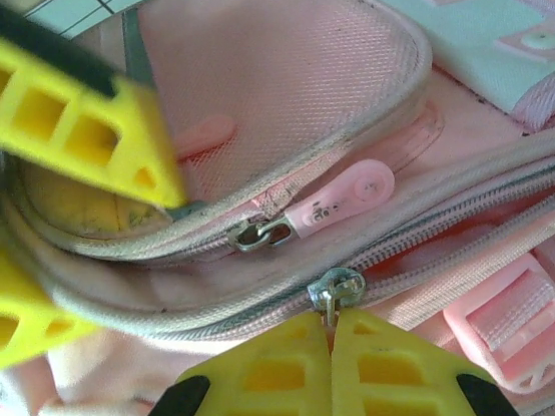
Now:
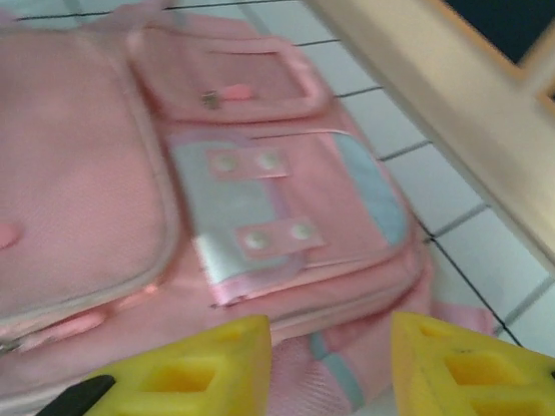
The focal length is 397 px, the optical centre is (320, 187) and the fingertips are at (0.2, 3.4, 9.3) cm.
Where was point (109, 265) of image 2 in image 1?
[356, 91]
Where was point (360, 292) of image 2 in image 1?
out of view
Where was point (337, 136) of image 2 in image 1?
out of view
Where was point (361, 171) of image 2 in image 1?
out of view
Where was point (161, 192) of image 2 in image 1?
[381, 9]
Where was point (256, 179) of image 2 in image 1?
out of view
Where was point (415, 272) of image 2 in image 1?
out of view
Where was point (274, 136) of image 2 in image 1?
out of view
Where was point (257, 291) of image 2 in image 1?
out of view
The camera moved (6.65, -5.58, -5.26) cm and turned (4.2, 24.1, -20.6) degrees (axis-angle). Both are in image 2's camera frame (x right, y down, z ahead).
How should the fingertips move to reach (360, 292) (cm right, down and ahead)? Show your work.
Match in image 1: out of view, so can't triangulate
Depth by eye ≈ 26.2 cm
Right of the camera = (x - centre x) × depth / focal length = (360 - 320) × 26.2 / 397 = 2.6 cm
Down from the camera = (y - centre y) × depth / focal length = (292 - 187) × 26.2 / 397 = 6.9 cm
From the fingertips = (right, down, depth) - fingertips = (2.6, 6.9, 26.2) - (0.2, 3.4, 9.3) = (2.4, 3.5, 16.9) cm
If I closed now, would that point be between the fingertips? no
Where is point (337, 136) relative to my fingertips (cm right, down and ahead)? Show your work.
Match in image 1: out of view, so can't triangulate
Depth by eye ≈ 33.1 cm
Right of the camera = (x - centre x) × depth / focal length = (337 - 320) × 33.1 / 397 = 1.4 cm
Down from the camera = (y - centre y) × depth / focal length = (136 - 187) × 33.1 / 397 = -4.3 cm
From the fingertips = (right, down, depth) - fingertips = (1.4, -4.3, 33.1) - (0.2, 3.4, 9.3) = (1.2, -7.7, 23.8) cm
If I closed now, would that point be between the fingertips? no
